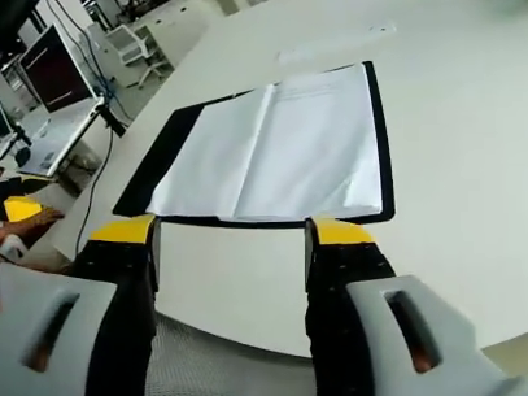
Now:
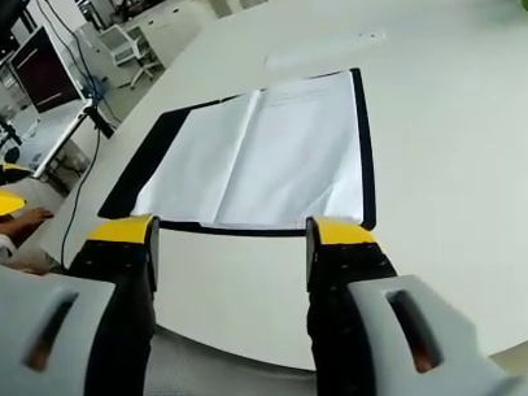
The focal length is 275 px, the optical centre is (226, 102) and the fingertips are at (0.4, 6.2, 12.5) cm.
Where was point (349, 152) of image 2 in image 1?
[366, 145]
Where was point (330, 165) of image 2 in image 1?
[347, 158]
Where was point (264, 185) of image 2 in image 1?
[281, 179]
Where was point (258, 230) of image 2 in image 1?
[277, 222]
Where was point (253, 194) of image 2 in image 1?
[271, 188]
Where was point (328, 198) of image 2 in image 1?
[348, 189]
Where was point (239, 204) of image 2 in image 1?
[257, 198]
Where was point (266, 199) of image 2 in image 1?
[284, 192]
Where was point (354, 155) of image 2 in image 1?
[371, 147]
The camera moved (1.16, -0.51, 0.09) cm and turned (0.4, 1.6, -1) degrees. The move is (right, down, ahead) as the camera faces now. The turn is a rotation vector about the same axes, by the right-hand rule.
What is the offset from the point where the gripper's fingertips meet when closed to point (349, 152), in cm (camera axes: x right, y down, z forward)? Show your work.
Match in image 1: (366, 145)
Lens distortion: too large to triangulate
Estimated depth ≈ 32.1 cm
Right of the camera ≈ 15.6 cm
Down from the camera ≈ 6.4 cm
From the fingertips = (right, down, depth) − fingertips = (15.6, 6.4, 32.1) − (0.4, 6.2, 12.5) = (15.2, 0.2, 19.6) cm
Would the fingertips close on that exact spot? no
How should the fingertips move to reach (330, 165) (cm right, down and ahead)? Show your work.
Match in image 1: (347, 158)
Lens distortion: too large to triangulate
Estimated depth ≈ 32.1 cm
Right of the camera ≈ 12.9 cm
Down from the camera ≈ 8.0 cm
From the fingertips = (right, down, depth) − fingertips = (12.9, 8.0, 32.1) − (0.4, 6.2, 12.5) = (12.5, 1.8, 19.6) cm
Would the fingertips close on that exact spot? no
